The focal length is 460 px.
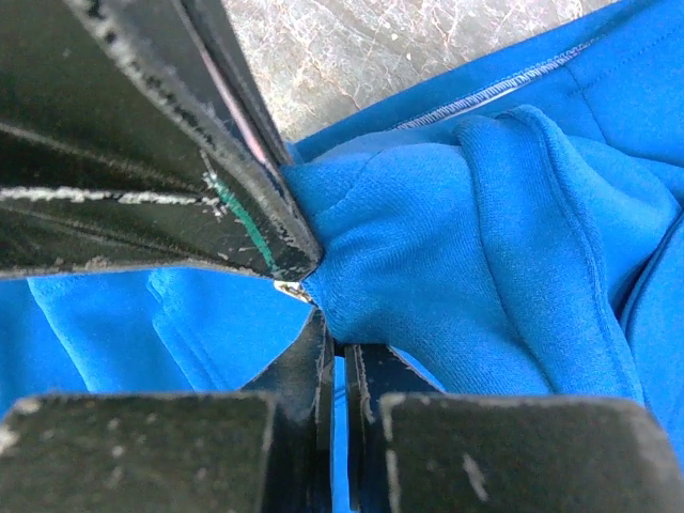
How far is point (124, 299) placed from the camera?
0.24 m

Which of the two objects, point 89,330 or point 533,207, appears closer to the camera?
point 533,207

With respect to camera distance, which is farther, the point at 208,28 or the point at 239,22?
the point at 239,22

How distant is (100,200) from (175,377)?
0.19 m

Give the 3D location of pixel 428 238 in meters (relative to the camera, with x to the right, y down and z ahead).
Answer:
(0.021, -0.004, 0.114)

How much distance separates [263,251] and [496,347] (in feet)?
0.20

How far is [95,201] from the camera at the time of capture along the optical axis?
0.274 ft

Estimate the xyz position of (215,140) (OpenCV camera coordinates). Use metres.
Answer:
(-0.019, -0.017, 0.069)

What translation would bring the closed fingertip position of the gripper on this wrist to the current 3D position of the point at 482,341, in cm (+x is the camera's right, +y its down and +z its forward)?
(3.4, 0.4, -3.7)

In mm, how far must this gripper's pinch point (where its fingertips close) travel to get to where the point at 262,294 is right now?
114

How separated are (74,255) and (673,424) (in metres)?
0.29

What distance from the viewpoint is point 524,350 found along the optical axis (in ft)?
0.39

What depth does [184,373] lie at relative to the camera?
246mm

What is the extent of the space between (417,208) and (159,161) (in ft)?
0.20

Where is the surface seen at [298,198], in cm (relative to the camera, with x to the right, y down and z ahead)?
(-0.9, -1.3, 10.0)

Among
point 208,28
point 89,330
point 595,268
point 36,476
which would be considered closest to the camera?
point 36,476

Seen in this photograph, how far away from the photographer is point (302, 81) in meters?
0.26

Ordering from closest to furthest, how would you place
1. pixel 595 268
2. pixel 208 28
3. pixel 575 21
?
pixel 208 28
pixel 595 268
pixel 575 21

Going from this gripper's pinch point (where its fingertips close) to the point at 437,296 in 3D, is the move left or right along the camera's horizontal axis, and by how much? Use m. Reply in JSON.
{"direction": "right", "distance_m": 0.024}

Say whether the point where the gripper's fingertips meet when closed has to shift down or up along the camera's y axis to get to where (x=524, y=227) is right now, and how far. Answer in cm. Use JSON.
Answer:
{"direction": "up", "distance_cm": 2.5}

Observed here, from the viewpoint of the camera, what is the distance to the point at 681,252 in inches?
8.48

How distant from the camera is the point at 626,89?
0.24 metres

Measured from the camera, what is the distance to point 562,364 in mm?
117

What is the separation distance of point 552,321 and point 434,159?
0.05 metres

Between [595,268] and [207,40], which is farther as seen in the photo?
[595,268]

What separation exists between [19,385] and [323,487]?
232 mm

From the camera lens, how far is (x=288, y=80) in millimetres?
259
